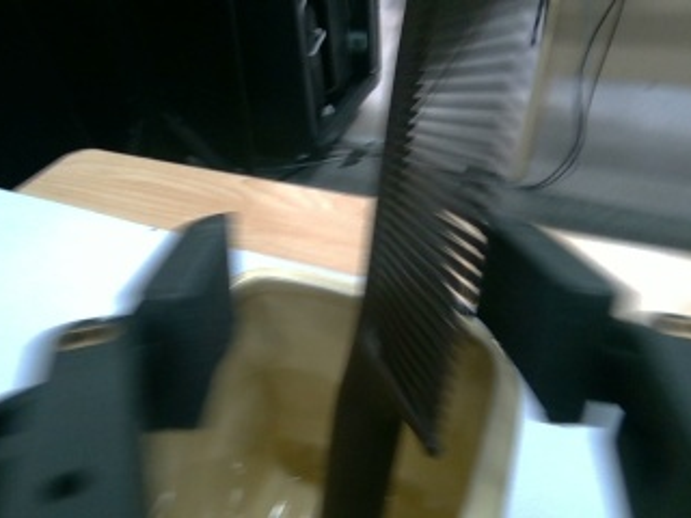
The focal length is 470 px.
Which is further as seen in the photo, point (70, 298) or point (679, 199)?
point (679, 199)

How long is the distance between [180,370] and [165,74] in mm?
1370

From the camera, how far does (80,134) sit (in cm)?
121.2

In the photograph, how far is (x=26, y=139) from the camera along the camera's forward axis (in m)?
1.079

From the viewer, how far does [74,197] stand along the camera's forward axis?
40.6 centimetres

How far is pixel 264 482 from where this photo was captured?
189 millimetres

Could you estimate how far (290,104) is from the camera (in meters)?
1.299

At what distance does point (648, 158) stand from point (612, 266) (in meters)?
1.457

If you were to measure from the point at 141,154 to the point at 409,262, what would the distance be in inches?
57.61

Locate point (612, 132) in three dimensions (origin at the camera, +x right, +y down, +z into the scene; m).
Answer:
(0.841, -0.400, 1.516)

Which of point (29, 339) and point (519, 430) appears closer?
point (519, 430)

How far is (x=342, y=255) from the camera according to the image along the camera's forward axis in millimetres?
331

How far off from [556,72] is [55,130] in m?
1.305

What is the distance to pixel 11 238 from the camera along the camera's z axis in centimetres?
33.9

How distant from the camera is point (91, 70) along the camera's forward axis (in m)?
1.196

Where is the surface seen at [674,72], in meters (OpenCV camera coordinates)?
(0.778, -0.442, 1.141)

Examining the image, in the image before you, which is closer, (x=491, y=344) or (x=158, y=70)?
(x=491, y=344)

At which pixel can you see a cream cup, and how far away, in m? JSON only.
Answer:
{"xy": [502, 421], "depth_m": 0.099}

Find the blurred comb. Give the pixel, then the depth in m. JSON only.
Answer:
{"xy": [439, 216], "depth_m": 0.079}
